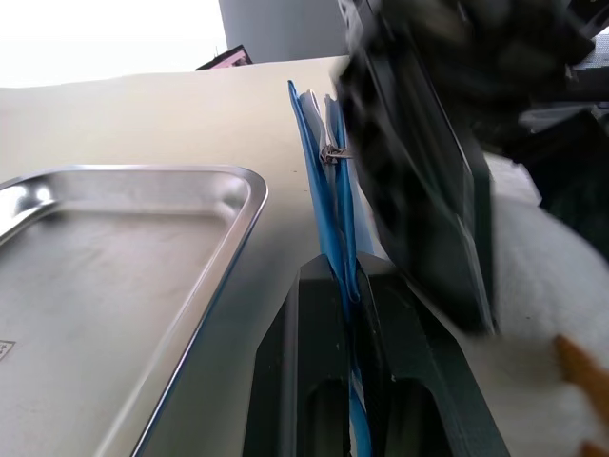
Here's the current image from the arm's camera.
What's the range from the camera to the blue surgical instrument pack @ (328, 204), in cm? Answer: Around 9.3 centimetres
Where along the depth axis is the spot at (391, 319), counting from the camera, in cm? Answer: Around 6.6 centimetres
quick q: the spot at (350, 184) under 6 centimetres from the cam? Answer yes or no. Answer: No
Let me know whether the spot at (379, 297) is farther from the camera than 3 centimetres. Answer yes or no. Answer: Yes
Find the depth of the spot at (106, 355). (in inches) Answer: Around 6.9 inches
